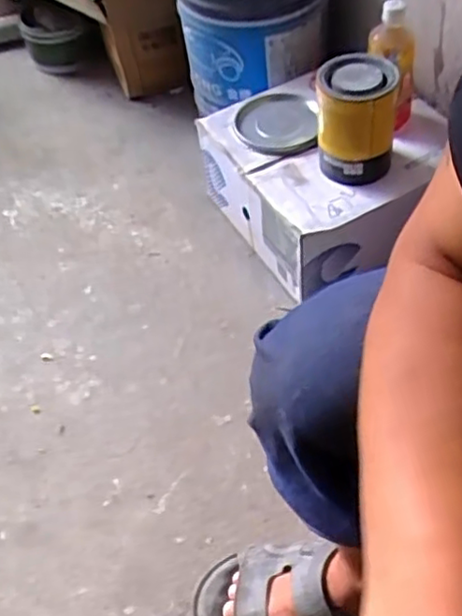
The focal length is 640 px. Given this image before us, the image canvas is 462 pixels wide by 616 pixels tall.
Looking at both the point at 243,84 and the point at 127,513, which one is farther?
the point at 243,84

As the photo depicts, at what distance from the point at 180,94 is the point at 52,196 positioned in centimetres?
44.2

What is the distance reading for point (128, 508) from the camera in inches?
32.89

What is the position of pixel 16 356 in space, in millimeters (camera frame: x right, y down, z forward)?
(-331, 76, 1023)

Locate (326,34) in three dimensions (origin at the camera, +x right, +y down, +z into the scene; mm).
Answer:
(178, -504, 1201)

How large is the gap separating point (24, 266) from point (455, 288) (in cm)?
95.3

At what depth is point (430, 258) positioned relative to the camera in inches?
12.38

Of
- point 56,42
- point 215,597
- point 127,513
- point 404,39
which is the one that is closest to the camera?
point 215,597

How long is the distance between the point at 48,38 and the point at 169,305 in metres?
0.806

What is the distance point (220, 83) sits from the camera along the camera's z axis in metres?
1.242

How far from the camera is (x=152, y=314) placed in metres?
1.037

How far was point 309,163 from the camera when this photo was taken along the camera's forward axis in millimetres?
1011

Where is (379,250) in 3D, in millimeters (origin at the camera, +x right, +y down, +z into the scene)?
(235, -90, 1012)

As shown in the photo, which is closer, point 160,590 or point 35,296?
point 160,590

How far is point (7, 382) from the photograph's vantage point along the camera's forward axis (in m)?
0.994

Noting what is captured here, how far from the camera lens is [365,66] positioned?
2.936ft

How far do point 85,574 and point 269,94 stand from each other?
0.814 metres

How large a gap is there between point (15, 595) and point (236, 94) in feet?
2.898

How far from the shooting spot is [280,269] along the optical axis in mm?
1030

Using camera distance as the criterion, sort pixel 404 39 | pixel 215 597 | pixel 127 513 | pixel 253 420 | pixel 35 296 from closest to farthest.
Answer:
pixel 253 420, pixel 215 597, pixel 127 513, pixel 404 39, pixel 35 296

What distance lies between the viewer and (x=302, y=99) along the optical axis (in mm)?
1088

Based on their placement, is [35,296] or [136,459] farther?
[35,296]

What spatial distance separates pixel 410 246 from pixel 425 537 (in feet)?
0.473
